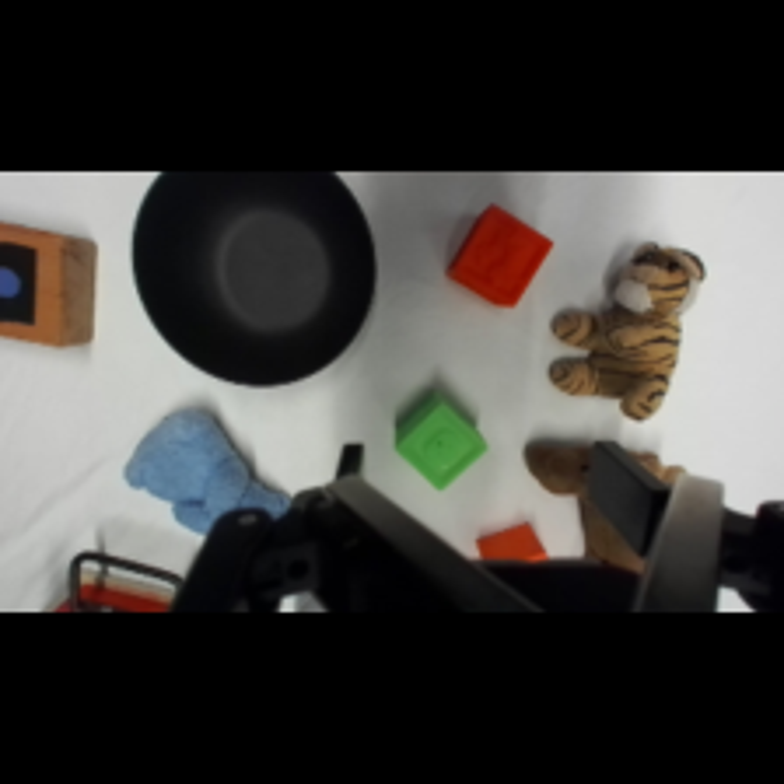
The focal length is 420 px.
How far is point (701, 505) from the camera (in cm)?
9.7
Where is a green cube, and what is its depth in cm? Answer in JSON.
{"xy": [439, 439], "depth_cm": 34.9}
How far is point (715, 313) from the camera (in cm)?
37.8
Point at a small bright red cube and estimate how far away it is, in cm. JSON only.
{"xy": [498, 257], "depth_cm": 31.7}
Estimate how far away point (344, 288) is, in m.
0.352
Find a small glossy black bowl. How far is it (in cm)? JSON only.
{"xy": [257, 274], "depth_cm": 36.1}
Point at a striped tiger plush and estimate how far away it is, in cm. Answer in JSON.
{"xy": [621, 337], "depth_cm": 32.0}
